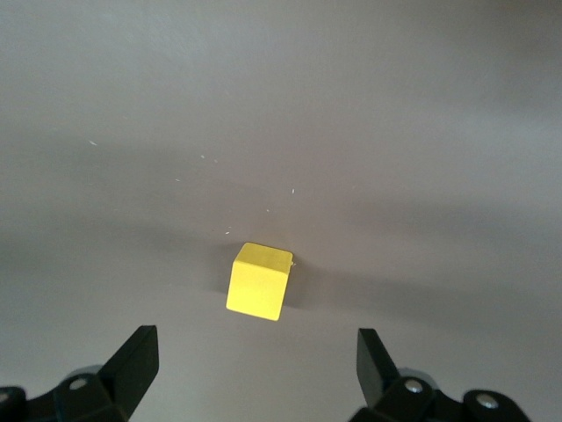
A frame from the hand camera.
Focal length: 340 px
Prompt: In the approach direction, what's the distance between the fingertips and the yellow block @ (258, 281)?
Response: Looks like 12.9 cm.

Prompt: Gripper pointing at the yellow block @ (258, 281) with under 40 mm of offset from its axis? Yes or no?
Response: yes

